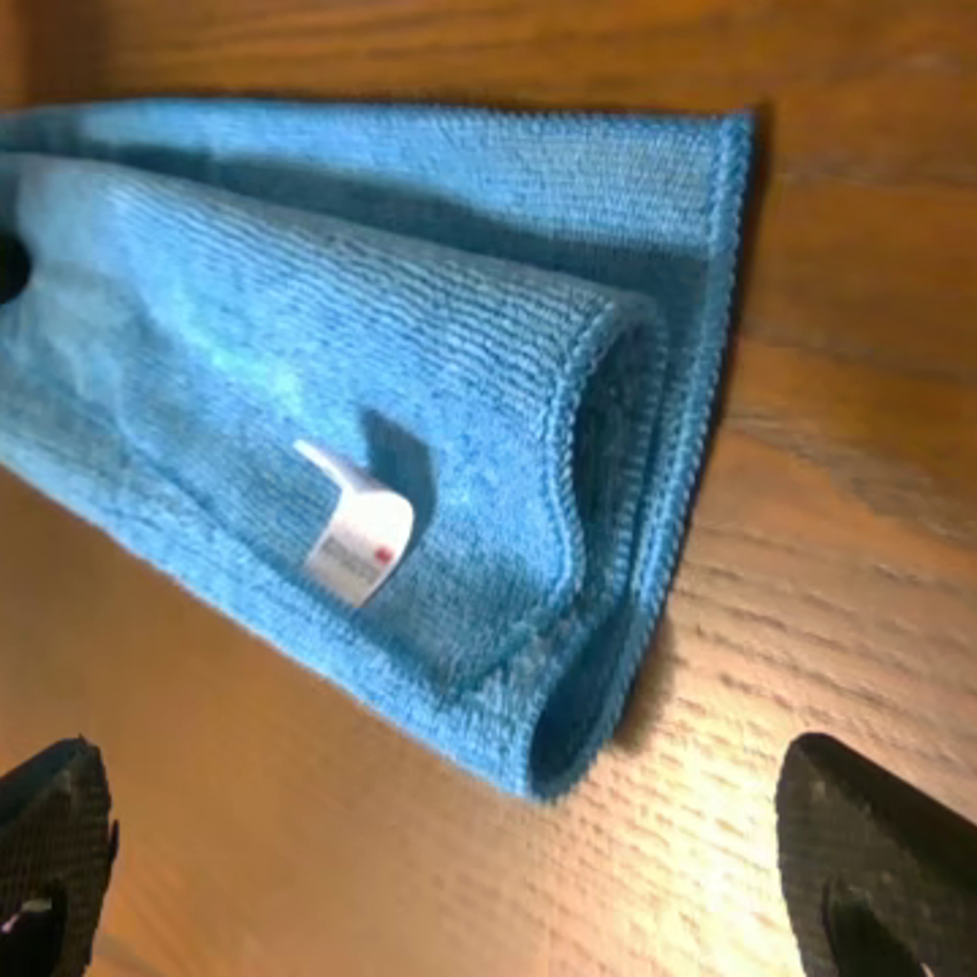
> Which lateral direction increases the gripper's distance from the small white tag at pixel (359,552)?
right
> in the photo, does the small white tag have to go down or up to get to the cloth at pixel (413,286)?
up
